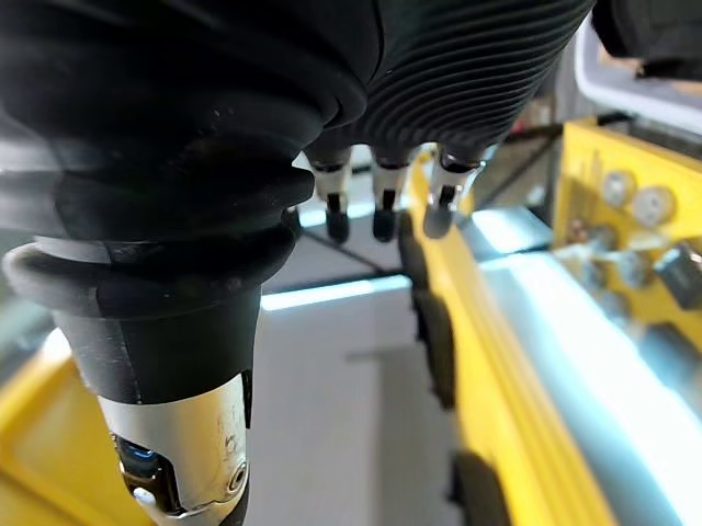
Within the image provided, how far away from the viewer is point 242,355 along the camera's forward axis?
7.6cm

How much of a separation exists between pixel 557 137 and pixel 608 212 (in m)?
0.476

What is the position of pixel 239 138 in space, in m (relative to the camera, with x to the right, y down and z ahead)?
(-0.017, -0.022, 0.053)

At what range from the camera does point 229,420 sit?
8.0 centimetres

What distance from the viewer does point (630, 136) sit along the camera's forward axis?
0.960 meters

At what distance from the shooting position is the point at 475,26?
0.200ft

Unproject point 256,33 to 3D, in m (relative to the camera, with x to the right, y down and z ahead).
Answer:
(-0.012, -0.032, 0.044)

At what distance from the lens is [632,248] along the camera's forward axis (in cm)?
78.6

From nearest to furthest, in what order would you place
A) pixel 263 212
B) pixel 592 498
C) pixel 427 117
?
pixel 263 212
pixel 427 117
pixel 592 498

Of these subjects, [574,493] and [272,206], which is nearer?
[272,206]

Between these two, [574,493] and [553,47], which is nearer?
[553,47]

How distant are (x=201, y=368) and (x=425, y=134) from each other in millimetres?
85

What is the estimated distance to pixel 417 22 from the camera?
0.059 metres

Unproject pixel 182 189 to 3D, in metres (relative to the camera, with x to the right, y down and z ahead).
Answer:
(-0.024, -0.013, 0.050)

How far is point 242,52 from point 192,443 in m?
0.077

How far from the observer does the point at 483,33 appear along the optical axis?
6.2 centimetres

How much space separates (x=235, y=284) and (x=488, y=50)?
0.220 feet

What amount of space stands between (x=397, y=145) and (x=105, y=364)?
9.5cm

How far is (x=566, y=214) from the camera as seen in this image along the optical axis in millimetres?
1011

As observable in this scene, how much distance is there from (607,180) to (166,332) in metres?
1.068

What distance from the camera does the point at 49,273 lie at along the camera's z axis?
5.3cm

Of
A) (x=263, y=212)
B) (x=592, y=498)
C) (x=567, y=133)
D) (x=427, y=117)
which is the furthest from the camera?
(x=567, y=133)

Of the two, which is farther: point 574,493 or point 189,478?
point 574,493
